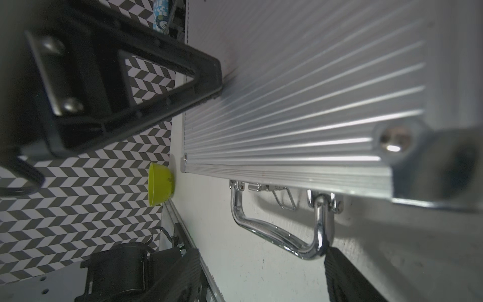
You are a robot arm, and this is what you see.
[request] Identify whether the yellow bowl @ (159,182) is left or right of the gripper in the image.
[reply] left
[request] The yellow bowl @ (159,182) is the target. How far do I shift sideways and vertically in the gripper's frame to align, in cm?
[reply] 22.5 left, then 16.0 down
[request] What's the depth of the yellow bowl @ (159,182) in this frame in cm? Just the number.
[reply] 42.6
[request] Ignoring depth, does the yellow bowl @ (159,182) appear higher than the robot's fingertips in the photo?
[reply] yes
